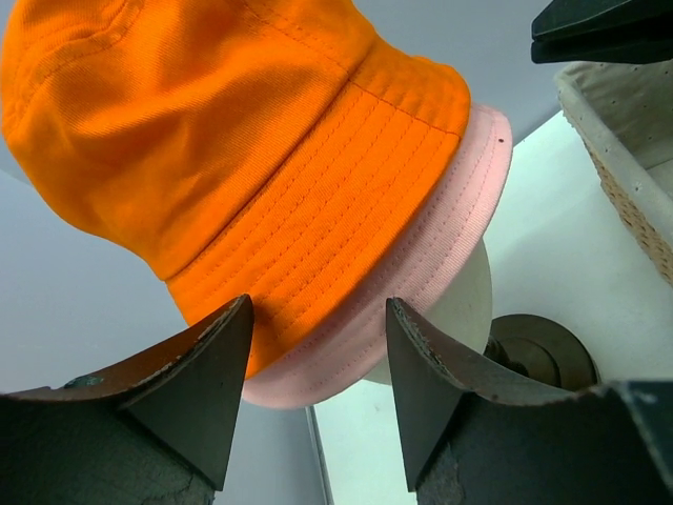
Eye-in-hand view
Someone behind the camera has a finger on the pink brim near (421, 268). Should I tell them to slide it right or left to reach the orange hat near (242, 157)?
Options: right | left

left

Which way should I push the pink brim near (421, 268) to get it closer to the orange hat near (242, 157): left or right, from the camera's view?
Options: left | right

left

